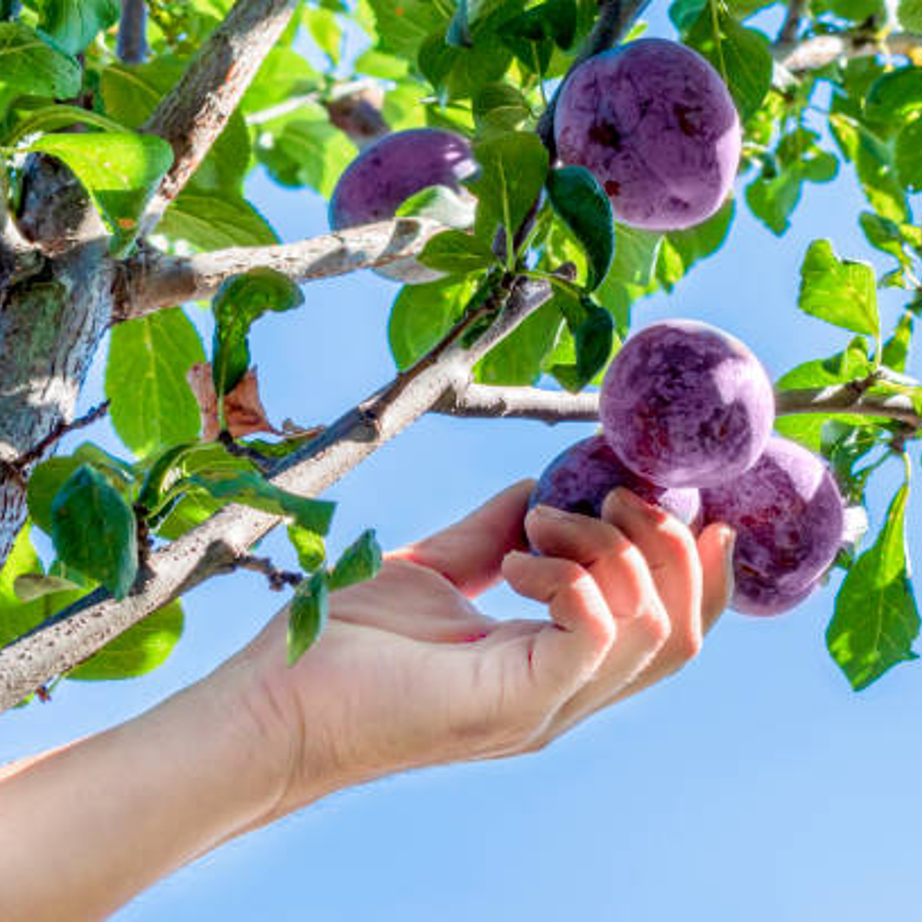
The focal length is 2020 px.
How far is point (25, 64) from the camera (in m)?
0.50
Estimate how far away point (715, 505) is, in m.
0.55
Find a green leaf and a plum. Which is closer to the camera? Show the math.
Green leaf: at (877, 606), depth ≈ 63.5 cm
Plum: at (651, 132), depth ≈ 50.5 cm
Depths: 50.5 < 63.5
Closer to the camera: plum
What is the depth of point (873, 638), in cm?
63.3
